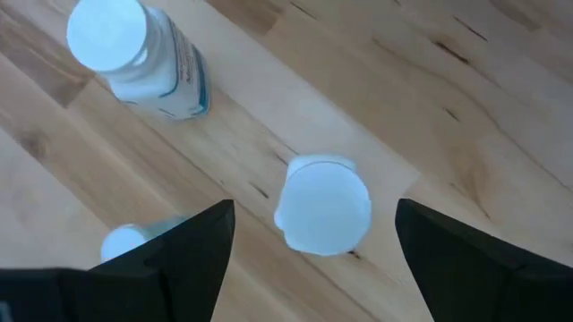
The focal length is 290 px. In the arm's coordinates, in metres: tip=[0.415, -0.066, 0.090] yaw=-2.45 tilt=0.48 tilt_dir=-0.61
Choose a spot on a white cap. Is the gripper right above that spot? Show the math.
White cap: at (324, 204)
Where the gripper would land: (320, 211)
Error right in the image ≈ 0.001 m
Error up in the image ≈ 0.003 m
Image right, in the arm's axes = (cos(yaw), sin(yaw)) = (cos(-2.45), sin(-2.45)) = (-0.770, -0.638)
Image up, in the arm's axes = (-sin(yaw), cos(yaw)) = (0.638, -0.770)
Move = error right · image right + error up · image up = 0.001 · (-0.770, -0.638) + 0.003 · (0.638, -0.770) = (0.001, -0.003) m
Target = tip + move = (0.415, -0.066) + (0.001, -0.003) = (0.416, -0.069) m
Distance to move = √(0.001² + (-0.003)²) = 0.003 m
Lined up (within 0.02 m)? 0.003 < 0.02, so yes
